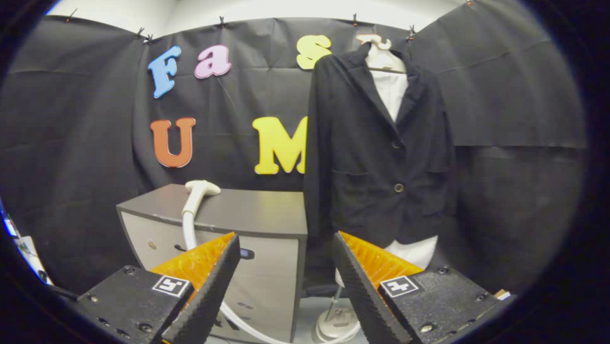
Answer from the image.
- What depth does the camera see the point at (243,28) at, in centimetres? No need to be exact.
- Roughly 80 cm from the viewpoint.
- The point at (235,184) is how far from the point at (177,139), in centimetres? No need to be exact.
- Straight line: 43 cm.
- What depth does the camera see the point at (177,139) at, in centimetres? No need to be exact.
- The depth is 91 cm.
